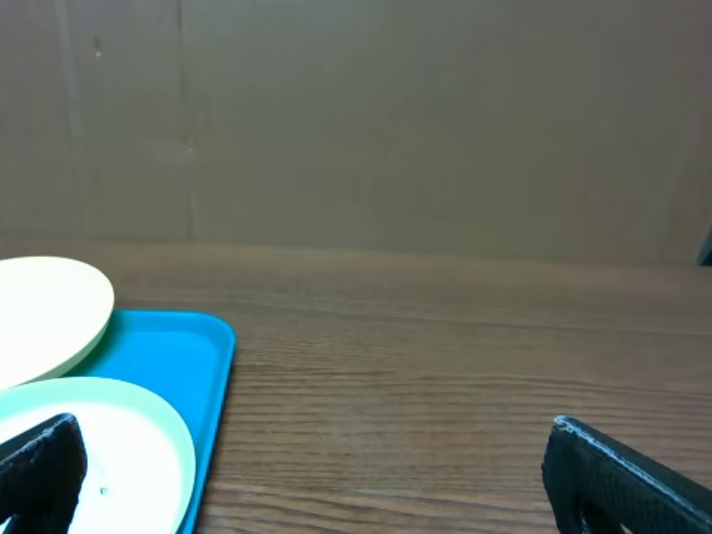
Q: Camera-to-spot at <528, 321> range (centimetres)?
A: 50.6
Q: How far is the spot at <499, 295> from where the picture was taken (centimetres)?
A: 55.1
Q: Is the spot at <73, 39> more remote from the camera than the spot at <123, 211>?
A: no
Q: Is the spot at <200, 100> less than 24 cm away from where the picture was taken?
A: no
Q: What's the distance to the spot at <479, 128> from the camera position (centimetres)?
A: 57.7
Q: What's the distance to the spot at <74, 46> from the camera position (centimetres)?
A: 52.0
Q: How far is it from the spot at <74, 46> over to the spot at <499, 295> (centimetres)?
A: 55.9
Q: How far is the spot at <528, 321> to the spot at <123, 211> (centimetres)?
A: 50.4
